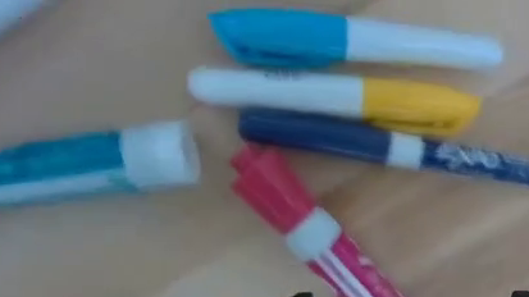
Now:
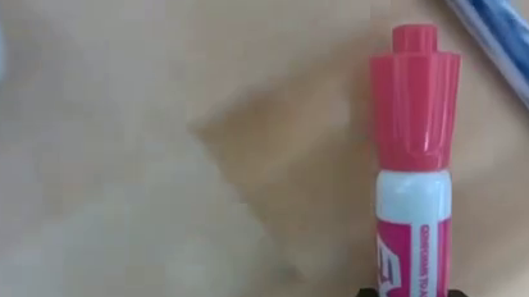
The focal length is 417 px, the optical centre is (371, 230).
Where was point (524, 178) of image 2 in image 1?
[527, 243]
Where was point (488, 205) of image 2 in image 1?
[499, 261]
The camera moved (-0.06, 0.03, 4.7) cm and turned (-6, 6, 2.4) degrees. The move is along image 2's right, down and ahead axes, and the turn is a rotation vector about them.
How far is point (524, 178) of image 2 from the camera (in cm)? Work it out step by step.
Same point in image 1: (527, 243)
Lens distortion: small
Corrected for the turn = (527, 243) rotated by (6, -6, -2.4) degrees = (479, 194)
Parallax in x = 479 - 524 = -45 px
Pixels from centre = 479 - 371 = 108 px
Depth = (focal length * move right - pixels from centre * move ahead) / parallax = (417 * (-0.06) - 108 * 4.7) / (-45) = (-25.02 - 507.6) / (-45) = -532.62 / (-45) = 11.8 cm
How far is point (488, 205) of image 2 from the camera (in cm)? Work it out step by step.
Same point in image 1: (499, 261)
Lens distortion: small
Corrected for the turn = (499, 261) rotated by (6, -6, -2.4) degrees = (453, 213)
Parallax in x = 453 - 488 = -35 px
Pixels from centre = 453 - 371 = 82 px
Depth = (focal length * move right - pixels from centre * move ahead) / parallax = (417 * (-0.06) - 82 * 4.7) / (-35) = (-25.02 - 385.4) / (-35) = -410.42 / (-35) = 11.7 cm
